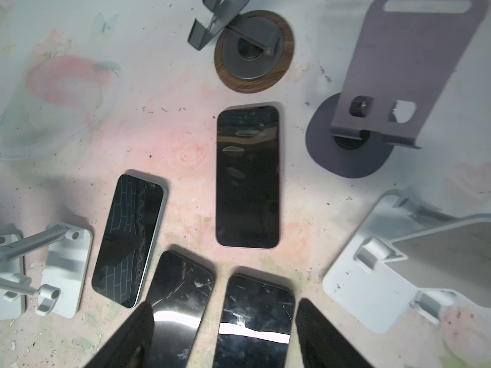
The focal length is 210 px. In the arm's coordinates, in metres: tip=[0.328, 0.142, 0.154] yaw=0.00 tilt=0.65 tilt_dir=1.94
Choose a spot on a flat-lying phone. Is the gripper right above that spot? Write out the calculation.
Flat-lying phone: pixel (258, 305)
Where the gripper would land: (252, 258)
Offset right in the image: about 0.006 m
Offset up in the image: about -0.043 m
Image right, in the arm's axes = (cos(yaw), sin(yaw)) = (cos(0.00), sin(0.00)) = (1.000, 0.000)
Image up, in the arm's axes = (-sin(yaw), cos(yaw)) = (0.000, 1.000)
Move = offset right * image right + offset up * image up = 0.006 * (1.000, 0.000) + (-0.043) * (0.000, 1.000) = (0.006, -0.043) m
Goal = tip + move = (0.328, 0.142) + (0.006, -0.043) = (0.334, 0.099) m
Length of the move = sqrt(0.006^2 + (-0.043)^2) = 0.043 m
Lined up (within 0.02 m)? 0.043 >= 0.02, so no
